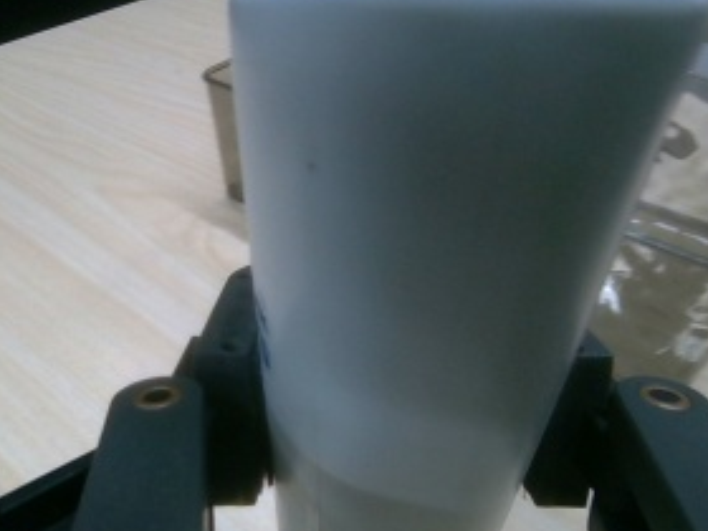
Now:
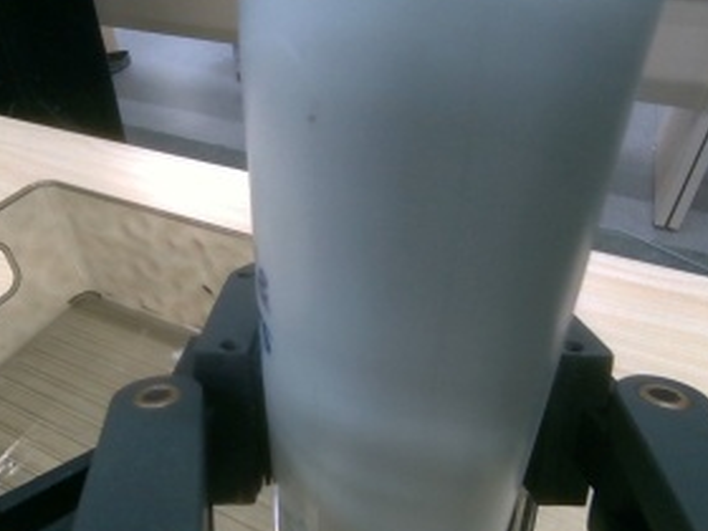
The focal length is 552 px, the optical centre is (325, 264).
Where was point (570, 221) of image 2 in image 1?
on the gripper
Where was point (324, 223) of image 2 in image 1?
moved
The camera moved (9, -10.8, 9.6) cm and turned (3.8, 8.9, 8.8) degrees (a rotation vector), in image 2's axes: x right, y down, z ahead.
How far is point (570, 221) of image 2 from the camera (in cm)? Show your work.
In image 1: it moves with the camera, so can't triangulate
Estimated depth ~ 5.0 cm
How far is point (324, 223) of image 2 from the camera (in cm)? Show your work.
In image 1: it moved, so can't triangulate
Estimated depth ~ 5.2 cm
